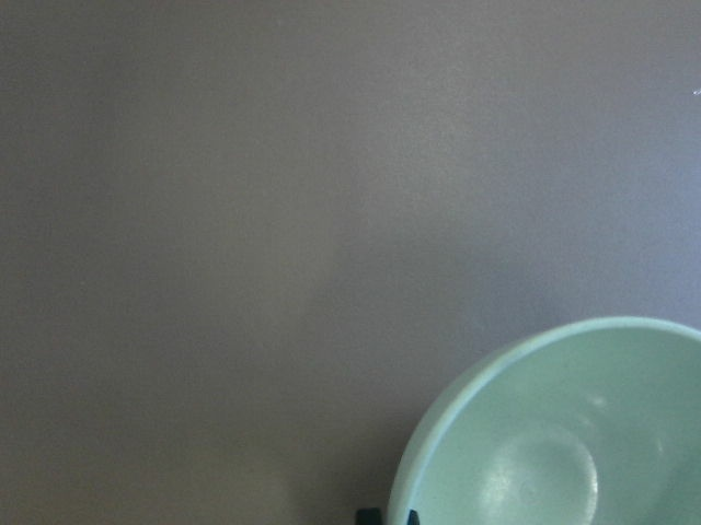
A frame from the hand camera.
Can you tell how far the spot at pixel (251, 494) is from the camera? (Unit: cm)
Around 18.2 centimeters.

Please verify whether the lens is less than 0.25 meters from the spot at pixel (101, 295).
Yes.

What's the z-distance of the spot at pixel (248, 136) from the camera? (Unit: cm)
Around 20.8 centimeters.

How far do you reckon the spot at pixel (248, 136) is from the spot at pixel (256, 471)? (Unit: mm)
Around 130 millimeters.

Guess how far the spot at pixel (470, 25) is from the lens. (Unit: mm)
Around 242 millimeters.

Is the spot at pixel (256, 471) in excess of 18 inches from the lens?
No.

